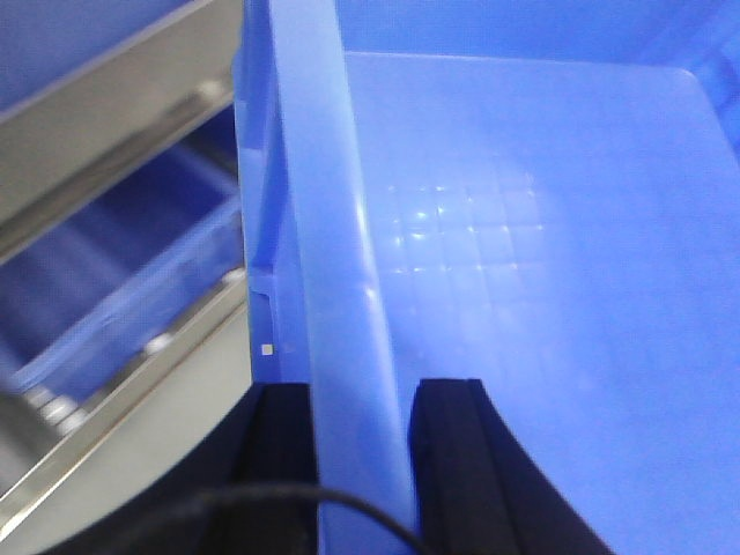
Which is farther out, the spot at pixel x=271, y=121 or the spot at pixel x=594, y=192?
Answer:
the spot at pixel x=594, y=192
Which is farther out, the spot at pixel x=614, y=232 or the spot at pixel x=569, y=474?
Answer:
the spot at pixel x=614, y=232
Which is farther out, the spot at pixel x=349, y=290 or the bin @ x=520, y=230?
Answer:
the bin @ x=520, y=230
